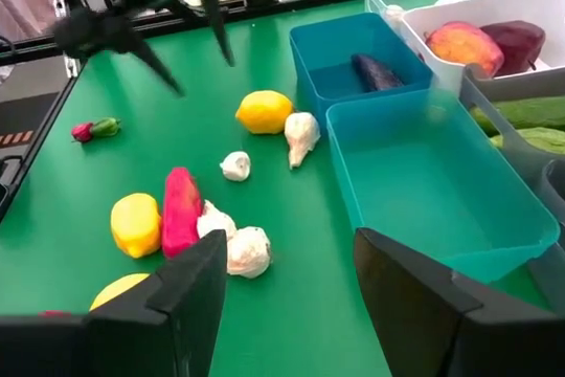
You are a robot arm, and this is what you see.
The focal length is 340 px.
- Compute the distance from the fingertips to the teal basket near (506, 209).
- About 25.4 cm.
